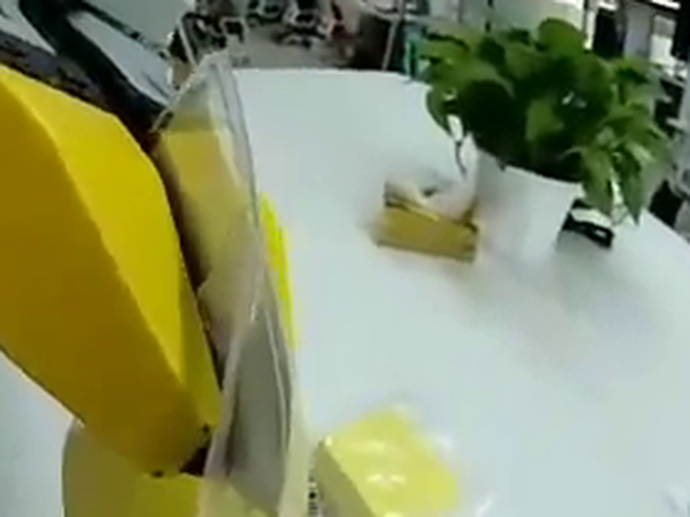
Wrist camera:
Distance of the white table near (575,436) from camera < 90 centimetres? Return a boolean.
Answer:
True
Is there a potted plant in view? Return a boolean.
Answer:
True
